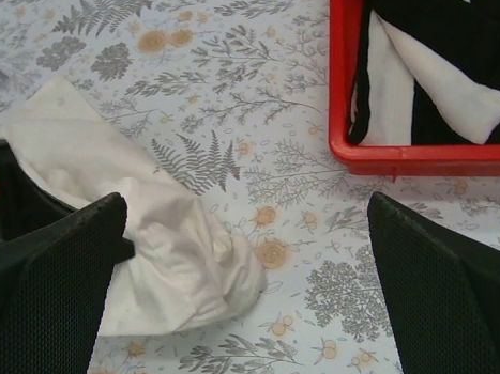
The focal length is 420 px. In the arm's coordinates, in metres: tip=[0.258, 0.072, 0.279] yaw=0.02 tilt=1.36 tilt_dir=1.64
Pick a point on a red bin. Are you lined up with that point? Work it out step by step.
Red bin: at (441, 159)
Spot straight below the gripper: (312, 303)
Gap right in the picture ≈ 0.116 m
Gap up in the picture ≈ 0.096 m
Picture right, in the arm's axes = (cos(yaw), sin(yaw)) = (cos(0.02), sin(0.02)) = (1.000, 0.020)
Picture up, in the arm's axes = (-sin(yaw), cos(yaw)) = (-0.020, 1.000)
Move = gap right · picture right + gap up · picture up = 0.116 · (1.000, 0.020) + 0.096 · (-0.020, 1.000) = (0.114, 0.098) m
Goal = tip + move = (0.258, 0.072) + (0.114, 0.098) = (0.372, 0.170) m
Length of the move = √(0.114² + 0.098²) = 0.150 m
Lined up (within 0.02 m)? 0.150 ≥ 0.02, so no
